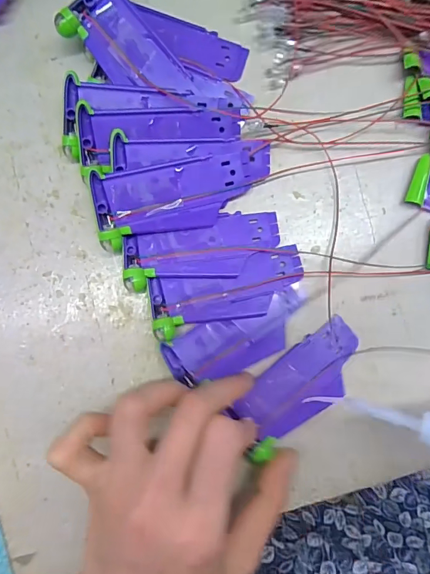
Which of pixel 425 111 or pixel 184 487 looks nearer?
pixel 184 487

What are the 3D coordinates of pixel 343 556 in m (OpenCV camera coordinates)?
(0.101, 0.212, 0.308)

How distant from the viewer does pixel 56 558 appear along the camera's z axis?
21.6 cm

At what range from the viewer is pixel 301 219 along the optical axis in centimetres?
23.7

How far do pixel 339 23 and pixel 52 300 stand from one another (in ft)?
0.773

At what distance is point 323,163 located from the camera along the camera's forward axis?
0.780 feet

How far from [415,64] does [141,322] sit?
220mm

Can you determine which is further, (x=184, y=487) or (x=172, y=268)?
(x=172, y=268)

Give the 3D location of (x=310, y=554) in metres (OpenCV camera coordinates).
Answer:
(0.075, 0.211, 0.309)

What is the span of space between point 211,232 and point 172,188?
0.109 ft

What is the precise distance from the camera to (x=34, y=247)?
22.8 cm

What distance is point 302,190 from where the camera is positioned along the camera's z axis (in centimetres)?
23.8

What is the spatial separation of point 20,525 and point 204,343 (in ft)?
0.469

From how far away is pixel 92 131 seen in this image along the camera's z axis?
21.8cm

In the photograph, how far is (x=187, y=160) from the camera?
0.724 ft

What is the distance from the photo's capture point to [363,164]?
240mm

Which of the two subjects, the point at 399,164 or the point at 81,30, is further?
the point at 399,164

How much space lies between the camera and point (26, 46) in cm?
23.5

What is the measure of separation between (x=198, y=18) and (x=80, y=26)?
71 millimetres

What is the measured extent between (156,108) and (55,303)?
4.93 inches

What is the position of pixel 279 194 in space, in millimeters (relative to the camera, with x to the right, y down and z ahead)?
(39, -56, 237)
